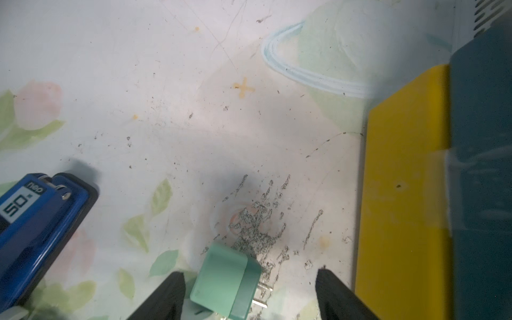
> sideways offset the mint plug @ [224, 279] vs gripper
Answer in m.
0.02 m to the left
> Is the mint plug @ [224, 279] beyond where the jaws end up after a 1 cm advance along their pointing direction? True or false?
true
